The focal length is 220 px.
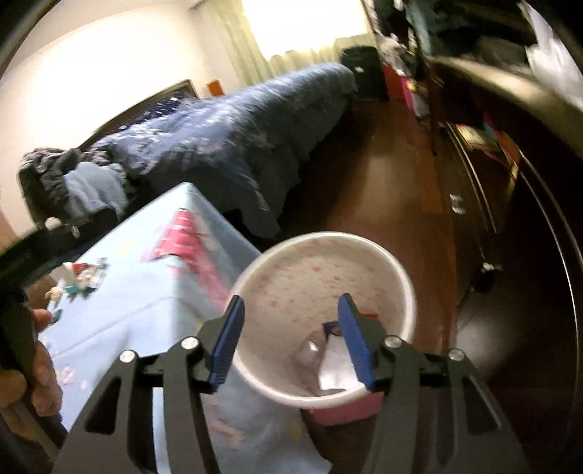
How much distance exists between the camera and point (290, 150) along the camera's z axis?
882 millimetres

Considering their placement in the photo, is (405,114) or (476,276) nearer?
(476,276)

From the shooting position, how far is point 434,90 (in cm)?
68.8

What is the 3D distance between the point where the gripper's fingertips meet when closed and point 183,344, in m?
0.073

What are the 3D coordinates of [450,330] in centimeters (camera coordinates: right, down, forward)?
(44.5, 24.6, 48.0)

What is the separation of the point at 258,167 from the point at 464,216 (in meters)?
0.637

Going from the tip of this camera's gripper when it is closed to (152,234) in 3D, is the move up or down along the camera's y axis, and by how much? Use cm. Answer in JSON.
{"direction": "up", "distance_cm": 4.9}

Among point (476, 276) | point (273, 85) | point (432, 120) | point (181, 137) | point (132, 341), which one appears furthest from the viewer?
point (432, 120)

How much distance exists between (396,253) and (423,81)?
1.339 meters

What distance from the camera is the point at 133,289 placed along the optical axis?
0.222m

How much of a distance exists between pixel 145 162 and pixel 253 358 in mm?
857

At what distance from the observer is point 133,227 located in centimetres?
36.9

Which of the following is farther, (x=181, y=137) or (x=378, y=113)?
(x=378, y=113)

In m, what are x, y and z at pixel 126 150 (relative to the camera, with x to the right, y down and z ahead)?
(-0.736, -0.406, 0.729)

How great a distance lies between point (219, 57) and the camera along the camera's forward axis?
2450mm

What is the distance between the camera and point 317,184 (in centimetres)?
119.1

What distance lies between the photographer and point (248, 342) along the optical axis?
0.269m

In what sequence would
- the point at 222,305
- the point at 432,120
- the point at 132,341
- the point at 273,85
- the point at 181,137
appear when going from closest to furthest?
the point at 132,341 → the point at 222,305 → the point at 181,137 → the point at 273,85 → the point at 432,120

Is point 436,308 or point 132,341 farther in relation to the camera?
point 436,308

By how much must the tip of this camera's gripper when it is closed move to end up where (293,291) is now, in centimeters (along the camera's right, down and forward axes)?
(0.0, 4.2, 22.7)

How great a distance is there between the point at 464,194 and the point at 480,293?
0.312 metres

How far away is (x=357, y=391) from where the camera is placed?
6.07 inches

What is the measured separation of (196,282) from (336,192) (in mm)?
946

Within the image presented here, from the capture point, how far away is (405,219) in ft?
2.723

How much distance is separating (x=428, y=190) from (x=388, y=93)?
1.906 meters

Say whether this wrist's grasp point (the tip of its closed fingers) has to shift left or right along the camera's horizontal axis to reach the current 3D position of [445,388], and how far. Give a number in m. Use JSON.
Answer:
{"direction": "right", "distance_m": 0.051}

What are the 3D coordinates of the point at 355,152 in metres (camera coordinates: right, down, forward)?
(0.415, -0.589, 1.346)
